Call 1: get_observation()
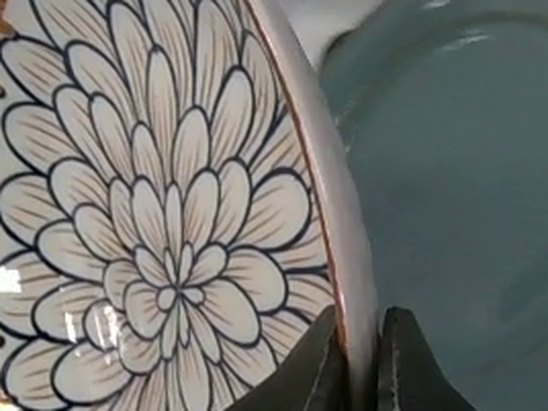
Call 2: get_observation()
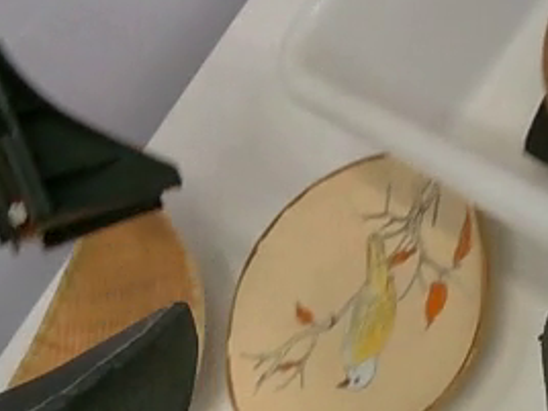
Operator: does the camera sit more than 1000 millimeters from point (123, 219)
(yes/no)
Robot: No.
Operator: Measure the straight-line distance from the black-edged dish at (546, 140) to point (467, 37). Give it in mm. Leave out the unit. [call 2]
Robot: 105
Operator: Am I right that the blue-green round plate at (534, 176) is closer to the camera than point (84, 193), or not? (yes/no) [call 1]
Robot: No.
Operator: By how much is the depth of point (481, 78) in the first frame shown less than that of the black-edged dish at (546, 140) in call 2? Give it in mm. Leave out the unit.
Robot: 82
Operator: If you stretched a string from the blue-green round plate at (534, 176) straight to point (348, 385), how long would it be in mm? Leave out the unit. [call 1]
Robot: 221
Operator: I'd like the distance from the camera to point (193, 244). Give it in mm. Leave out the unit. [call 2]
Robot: 661
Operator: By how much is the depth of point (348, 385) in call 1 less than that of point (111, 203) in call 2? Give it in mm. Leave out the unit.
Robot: 349
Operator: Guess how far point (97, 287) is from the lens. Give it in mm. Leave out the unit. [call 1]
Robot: 243
